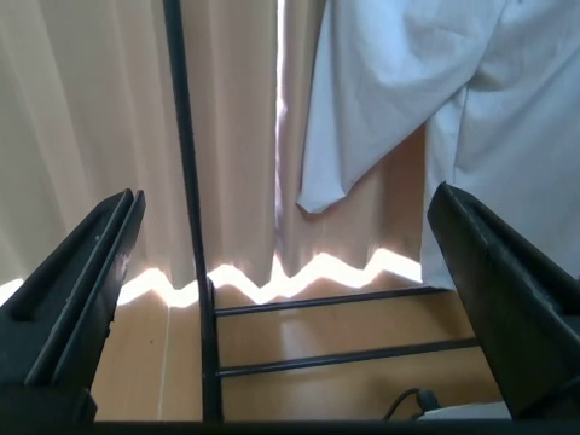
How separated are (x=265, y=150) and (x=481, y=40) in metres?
0.410

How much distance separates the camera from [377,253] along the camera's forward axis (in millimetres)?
1079

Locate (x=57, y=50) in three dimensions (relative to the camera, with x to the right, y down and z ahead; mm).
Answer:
(-386, -278, 619)

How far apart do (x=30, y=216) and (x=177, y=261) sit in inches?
13.50

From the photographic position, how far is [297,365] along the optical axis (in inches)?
33.40

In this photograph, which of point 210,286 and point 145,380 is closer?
point 145,380

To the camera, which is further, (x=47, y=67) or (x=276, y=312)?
(x=276, y=312)

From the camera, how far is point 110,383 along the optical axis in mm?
800

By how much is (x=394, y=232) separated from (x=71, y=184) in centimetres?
77.1

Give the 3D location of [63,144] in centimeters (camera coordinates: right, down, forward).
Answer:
(-44.4, -14.3, 73.5)

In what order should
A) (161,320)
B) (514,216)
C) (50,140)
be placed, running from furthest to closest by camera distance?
(161,320)
(50,140)
(514,216)

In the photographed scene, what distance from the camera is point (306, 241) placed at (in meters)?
0.986

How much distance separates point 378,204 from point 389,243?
0.620ft

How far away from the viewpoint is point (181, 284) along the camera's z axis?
0.992 m

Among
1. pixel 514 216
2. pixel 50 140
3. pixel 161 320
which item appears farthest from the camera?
pixel 161 320

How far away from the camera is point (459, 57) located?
0.542m

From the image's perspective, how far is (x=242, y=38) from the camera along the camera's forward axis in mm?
683

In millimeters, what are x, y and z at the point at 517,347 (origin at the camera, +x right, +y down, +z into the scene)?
(64, 37, 116)

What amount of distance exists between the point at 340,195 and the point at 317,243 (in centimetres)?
23.1

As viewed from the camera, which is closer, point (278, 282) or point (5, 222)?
point (5, 222)

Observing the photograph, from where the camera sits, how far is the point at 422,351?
2.907 ft

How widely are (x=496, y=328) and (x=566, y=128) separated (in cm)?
51.1

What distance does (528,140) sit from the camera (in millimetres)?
561
